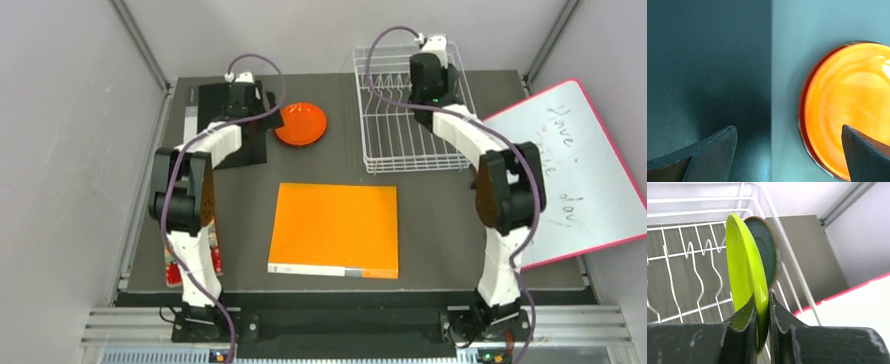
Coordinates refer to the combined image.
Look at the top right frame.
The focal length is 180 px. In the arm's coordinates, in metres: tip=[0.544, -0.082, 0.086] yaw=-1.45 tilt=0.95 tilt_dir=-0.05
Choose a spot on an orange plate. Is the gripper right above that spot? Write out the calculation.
Orange plate: pixel (867, 107)
Spot straight below the gripper: (777, 126)
Error right in the image ≈ 0.106 m
Error up in the image ≈ 0.021 m
Image right, in the arm's axes = (cos(yaw), sin(yaw)) = (cos(-1.45), sin(-1.45)) = (0.121, -0.993)
Image up, in the arm's axes = (-sin(yaw), cos(yaw)) = (0.993, 0.121)
Move = error right × image right + error up × image up = 0.106 × (0.121, -0.993) + 0.021 × (0.993, 0.121) = (0.034, -0.103) m
Goal = tip + move = (0.544, -0.082) + (0.034, -0.103) = (0.578, -0.185) m
Distance to move = √(0.034² + (-0.103)²) = 0.108 m
Lined up (within 0.02 m)? 0.108 ≥ 0.02, so no
